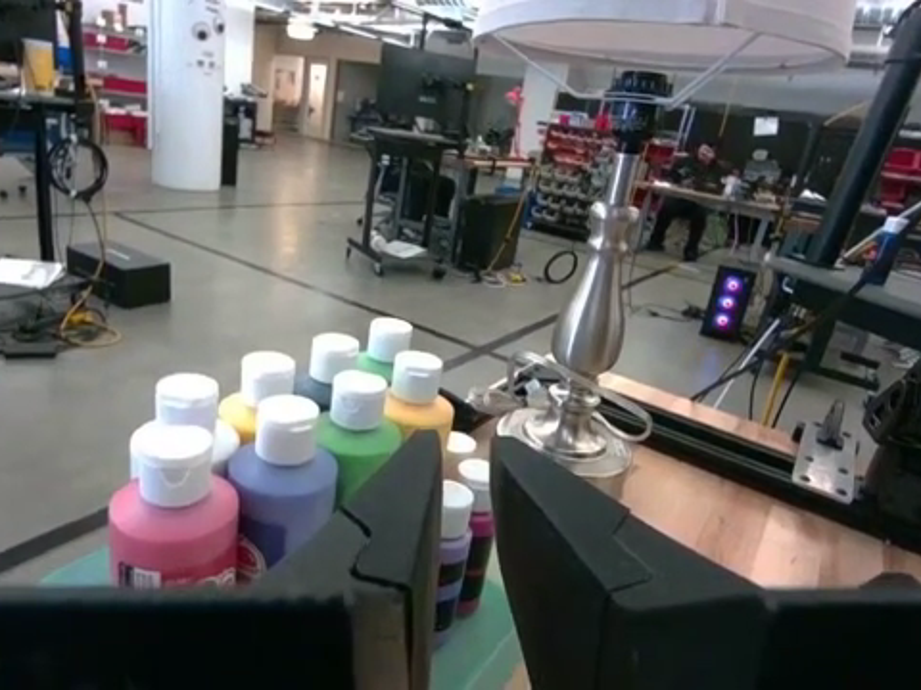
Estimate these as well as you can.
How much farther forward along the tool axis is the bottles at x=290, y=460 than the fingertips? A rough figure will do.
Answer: 14 cm
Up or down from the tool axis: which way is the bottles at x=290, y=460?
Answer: down
